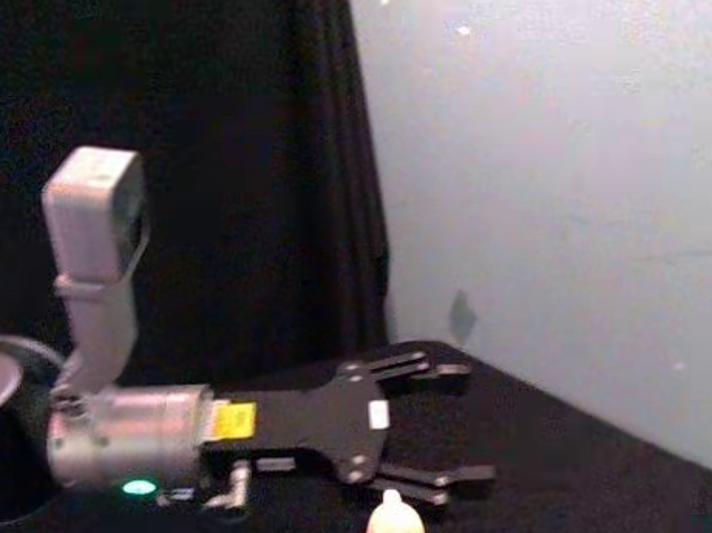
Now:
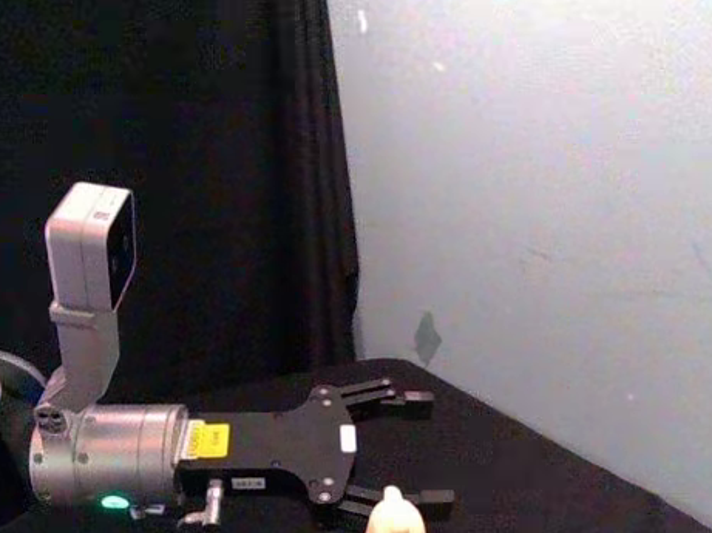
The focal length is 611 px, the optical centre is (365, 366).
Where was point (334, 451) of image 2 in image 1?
[364, 429]
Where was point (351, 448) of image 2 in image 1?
[382, 425]
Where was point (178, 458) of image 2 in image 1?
[202, 439]
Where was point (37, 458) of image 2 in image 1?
[57, 442]
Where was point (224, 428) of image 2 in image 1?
[249, 408]
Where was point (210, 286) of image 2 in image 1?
[239, 274]
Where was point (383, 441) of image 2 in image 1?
[417, 416]
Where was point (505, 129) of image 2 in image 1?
[536, 89]
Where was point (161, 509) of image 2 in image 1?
[188, 493]
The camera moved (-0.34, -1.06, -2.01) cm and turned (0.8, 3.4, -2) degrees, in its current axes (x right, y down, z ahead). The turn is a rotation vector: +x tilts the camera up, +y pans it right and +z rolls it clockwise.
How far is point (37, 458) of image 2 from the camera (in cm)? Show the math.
Same point in image 1: (57, 442)
Lens distortion: small
Corrected for the turn = (57, 442) rotated by (-0.8, -3.4, 2) degrees = (7, 441)
Disparity in x = 7 - 37 = -30 px
Pixels from centre = 7 - 365 = -358 px
Depth = (focal length × move right - pixels from centre × move ahead) / disparity = (611 × (-0.34) - (-358) × (-2.01)) / (-30) = (-207.74 - 719.58) / (-30) = -927.32 / (-30) = 30.9 cm
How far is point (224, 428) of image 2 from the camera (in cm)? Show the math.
Same point in image 1: (249, 408)
Lens distortion: small
Corrected for the turn = (249, 408) rotated by (-0.8, -3.4, 2) degrees = (209, 412)
Disparity in y = 412 - 428 = -16 px
Pixels from centre = 412 - 366 = 46 px
Depth = (focal length × move down - pixels from centre × move ahead) / disparity = (611 × (-1.06) - 46 × (-2.01)) / (-16) = (-647.66 - (-92.46)) / (-16) = -555.2 / (-16) = 34.7 cm
